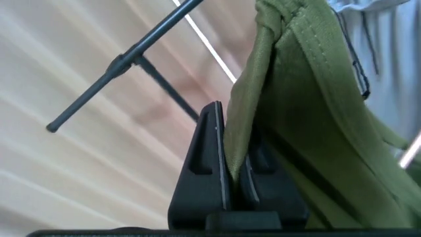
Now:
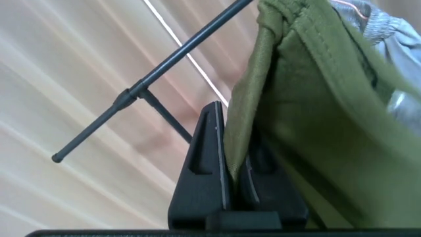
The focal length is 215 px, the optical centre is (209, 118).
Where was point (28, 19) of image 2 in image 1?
out of view
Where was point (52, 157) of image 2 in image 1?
[47, 127]
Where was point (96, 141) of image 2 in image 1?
[92, 109]
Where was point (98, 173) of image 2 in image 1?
[97, 143]
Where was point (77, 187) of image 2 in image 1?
[76, 156]
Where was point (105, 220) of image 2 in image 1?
[106, 188]
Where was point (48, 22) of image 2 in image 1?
out of view
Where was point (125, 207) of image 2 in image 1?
[125, 176]
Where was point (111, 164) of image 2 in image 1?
[110, 135]
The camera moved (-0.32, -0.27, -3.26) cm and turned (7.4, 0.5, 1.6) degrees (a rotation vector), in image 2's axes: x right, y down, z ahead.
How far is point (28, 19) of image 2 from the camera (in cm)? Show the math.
Match in image 1: out of view, so can't triangulate
Depth by eye ~ 59.7 cm
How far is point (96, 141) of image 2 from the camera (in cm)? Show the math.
Match in image 1: (92, 109)
Lens distortion: small
Corrected for the turn = (92, 109) rotated by (-7.4, -0.5, -1.6) degrees = (89, 140)
Disparity in x = 89 - 96 = -7 px, too small to triangulate
Depth by eye ~ 82.2 cm
